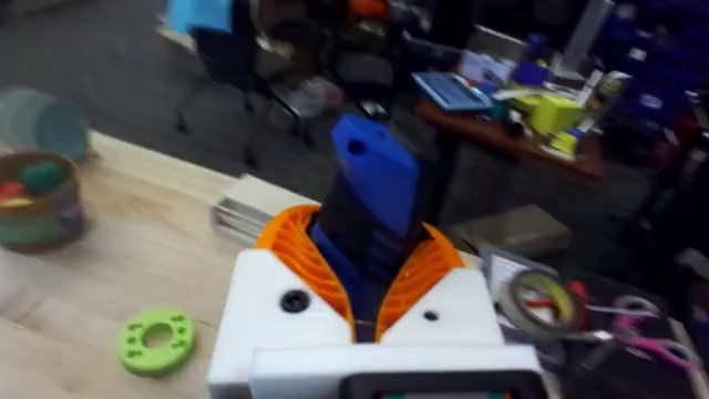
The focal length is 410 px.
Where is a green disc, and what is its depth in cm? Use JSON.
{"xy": [149, 359], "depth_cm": 48.9}
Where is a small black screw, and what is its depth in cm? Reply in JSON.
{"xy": [296, 298], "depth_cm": 14.6}
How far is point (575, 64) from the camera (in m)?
2.22
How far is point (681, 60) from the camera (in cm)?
303.3
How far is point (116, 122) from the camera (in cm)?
256.5
